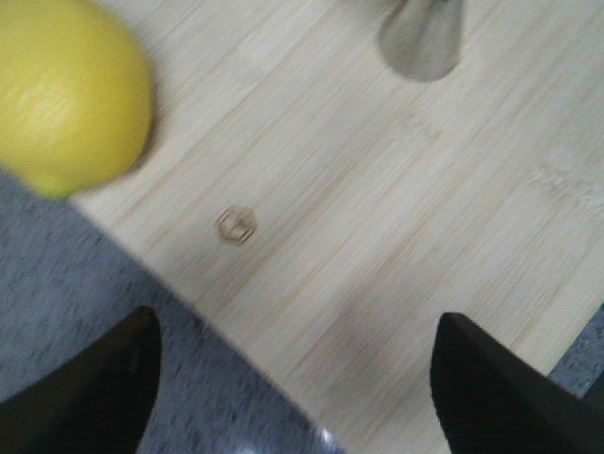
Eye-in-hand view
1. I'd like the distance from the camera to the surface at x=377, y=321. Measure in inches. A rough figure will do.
8 inches
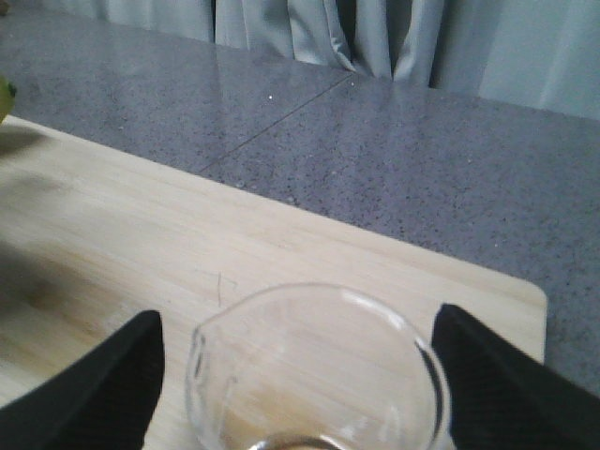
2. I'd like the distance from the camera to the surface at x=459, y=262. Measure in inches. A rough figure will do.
8 inches
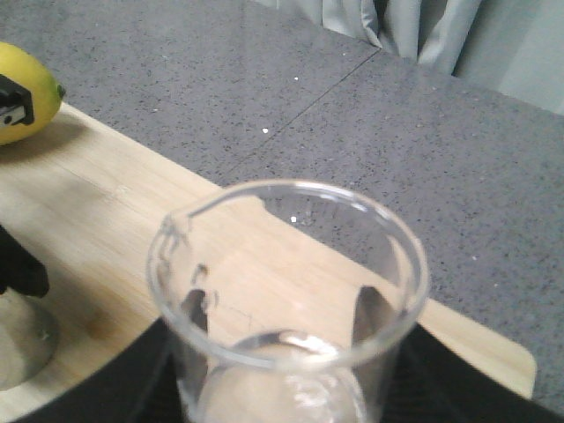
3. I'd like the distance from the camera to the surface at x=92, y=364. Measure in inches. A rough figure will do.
7 inches
